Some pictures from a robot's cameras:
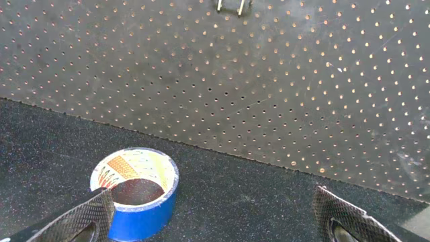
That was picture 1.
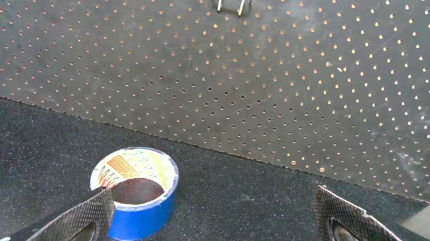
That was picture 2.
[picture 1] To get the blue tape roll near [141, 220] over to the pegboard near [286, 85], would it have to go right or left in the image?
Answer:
Right.
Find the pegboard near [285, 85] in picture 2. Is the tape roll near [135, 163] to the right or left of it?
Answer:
Left.
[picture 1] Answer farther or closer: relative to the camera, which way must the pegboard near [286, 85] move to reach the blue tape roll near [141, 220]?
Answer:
Closer.
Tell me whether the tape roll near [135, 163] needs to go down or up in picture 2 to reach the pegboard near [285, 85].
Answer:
Up.
